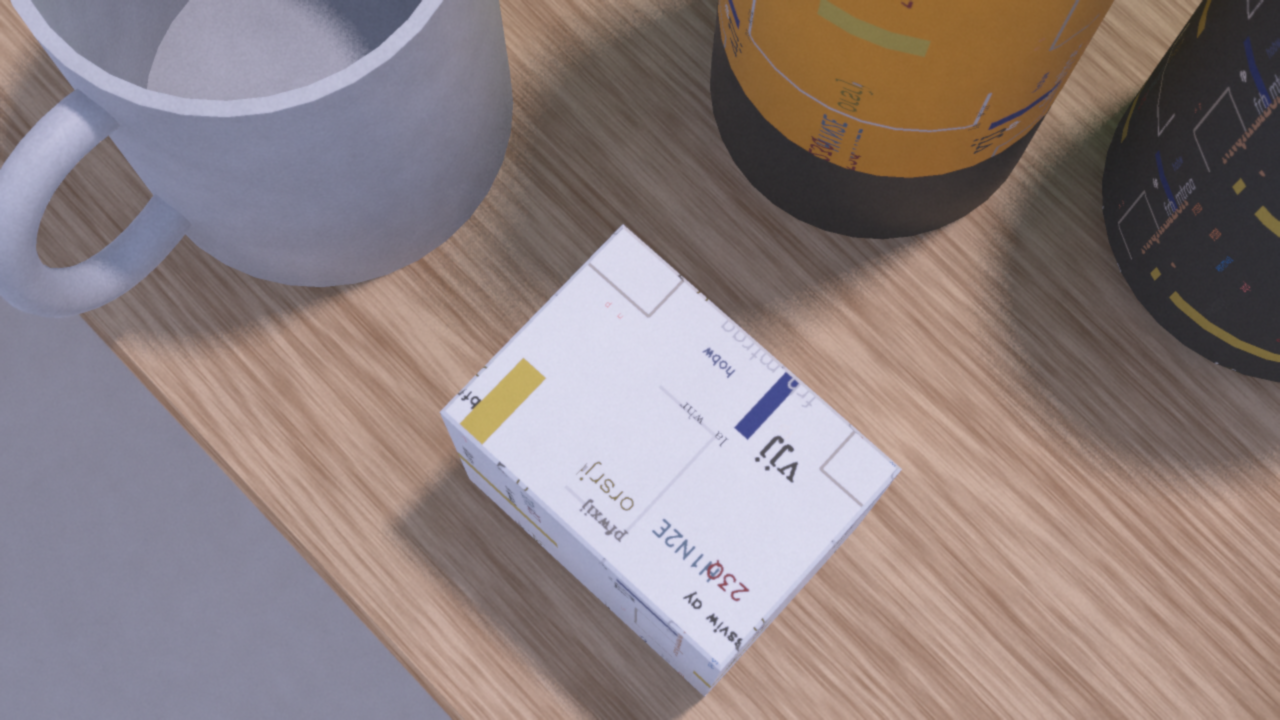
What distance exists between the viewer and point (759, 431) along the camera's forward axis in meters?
0.325

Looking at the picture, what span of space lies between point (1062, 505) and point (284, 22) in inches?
8.17

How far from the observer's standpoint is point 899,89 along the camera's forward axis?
0.324 m

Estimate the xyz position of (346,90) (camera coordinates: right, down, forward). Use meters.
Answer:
(-0.051, -0.047, 0.308)

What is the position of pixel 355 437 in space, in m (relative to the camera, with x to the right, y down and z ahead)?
(-0.063, 0.017, 0.392)

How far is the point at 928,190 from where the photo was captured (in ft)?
1.230

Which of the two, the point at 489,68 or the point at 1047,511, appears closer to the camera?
the point at 489,68

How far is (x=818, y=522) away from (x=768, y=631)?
68mm

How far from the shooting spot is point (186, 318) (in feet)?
1.307

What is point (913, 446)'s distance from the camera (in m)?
0.392

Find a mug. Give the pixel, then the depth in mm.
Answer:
(269,162), 326 mm

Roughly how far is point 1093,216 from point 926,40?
0.119 metres

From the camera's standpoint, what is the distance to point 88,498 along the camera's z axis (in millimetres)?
1318

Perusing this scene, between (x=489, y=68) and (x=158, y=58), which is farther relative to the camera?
(x=158, y=58)

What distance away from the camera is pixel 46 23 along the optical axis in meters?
0.309

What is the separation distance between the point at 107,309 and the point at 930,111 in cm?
18.9

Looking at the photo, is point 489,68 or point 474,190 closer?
point 489,68

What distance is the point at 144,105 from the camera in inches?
12.01
